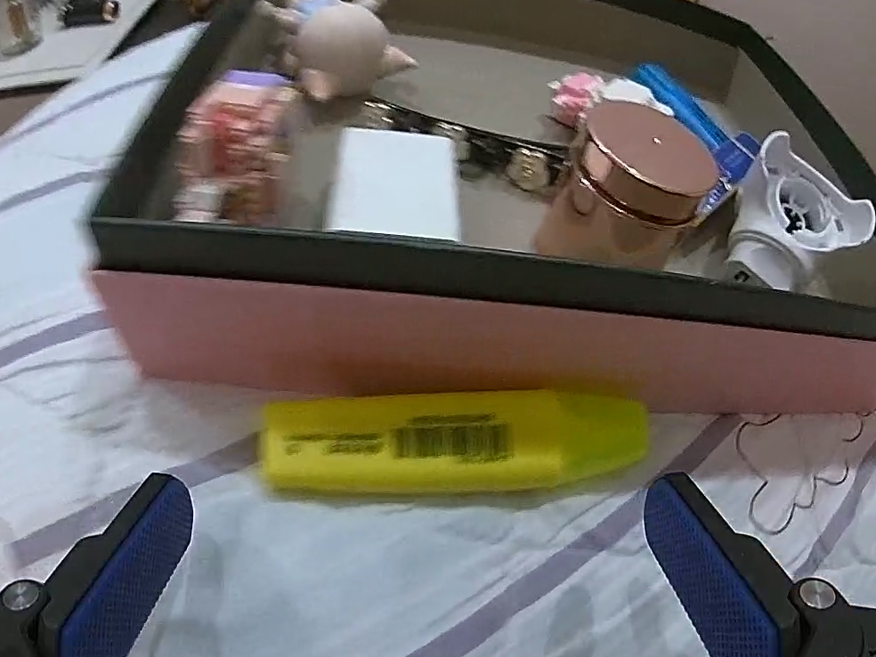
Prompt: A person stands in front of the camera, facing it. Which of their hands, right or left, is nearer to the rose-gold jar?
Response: left

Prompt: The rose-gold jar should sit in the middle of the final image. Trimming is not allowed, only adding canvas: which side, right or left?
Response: right

